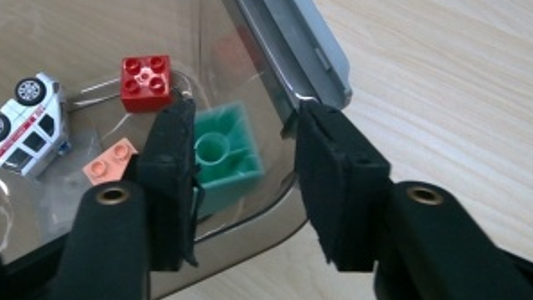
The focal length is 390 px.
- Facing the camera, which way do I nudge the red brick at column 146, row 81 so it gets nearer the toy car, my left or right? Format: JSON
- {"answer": "right"}
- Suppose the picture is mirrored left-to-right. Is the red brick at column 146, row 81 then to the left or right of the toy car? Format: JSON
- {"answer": "left"}
